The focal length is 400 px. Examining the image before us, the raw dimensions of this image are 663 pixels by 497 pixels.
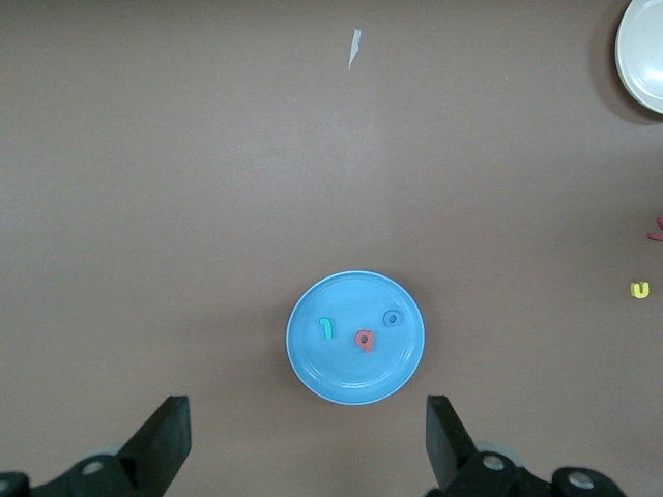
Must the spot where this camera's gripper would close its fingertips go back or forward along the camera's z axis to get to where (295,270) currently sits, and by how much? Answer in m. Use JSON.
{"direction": "forward", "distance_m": 0.419}

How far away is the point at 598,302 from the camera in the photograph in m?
0.614

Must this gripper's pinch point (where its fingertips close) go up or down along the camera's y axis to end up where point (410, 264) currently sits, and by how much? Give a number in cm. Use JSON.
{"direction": "up", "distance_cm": 4.5}

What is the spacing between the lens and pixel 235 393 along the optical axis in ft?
1.955

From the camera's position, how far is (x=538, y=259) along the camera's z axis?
1.973ft

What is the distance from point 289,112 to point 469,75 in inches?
10.30

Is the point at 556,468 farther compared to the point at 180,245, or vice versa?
the point at 556,468

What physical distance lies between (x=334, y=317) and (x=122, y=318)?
305 mm

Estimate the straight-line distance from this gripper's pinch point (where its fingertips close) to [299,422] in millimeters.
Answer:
485

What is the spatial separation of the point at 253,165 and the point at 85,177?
0.763 feet

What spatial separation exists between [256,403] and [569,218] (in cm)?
54.4

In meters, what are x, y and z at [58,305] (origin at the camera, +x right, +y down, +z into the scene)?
(-0.395, 0.076, 0.569)

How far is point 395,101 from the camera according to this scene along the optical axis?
566 millimetres

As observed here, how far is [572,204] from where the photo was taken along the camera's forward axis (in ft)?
1.955

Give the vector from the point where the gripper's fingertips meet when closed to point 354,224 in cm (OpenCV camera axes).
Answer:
(3.9, -10.4, 41.7)

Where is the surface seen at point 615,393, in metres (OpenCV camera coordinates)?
(0.446, 0.224, 0.631)

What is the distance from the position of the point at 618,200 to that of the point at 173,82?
0.670 metres

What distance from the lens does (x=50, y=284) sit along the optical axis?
0.565 metres

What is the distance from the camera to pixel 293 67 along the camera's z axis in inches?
21.80

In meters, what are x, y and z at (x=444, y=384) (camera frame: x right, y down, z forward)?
(0.169, 0.202, 0.613)

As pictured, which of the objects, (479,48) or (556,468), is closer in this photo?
(479,48)

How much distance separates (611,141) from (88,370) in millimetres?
840

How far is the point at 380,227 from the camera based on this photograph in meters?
0.584

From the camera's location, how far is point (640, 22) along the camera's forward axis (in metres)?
0.554
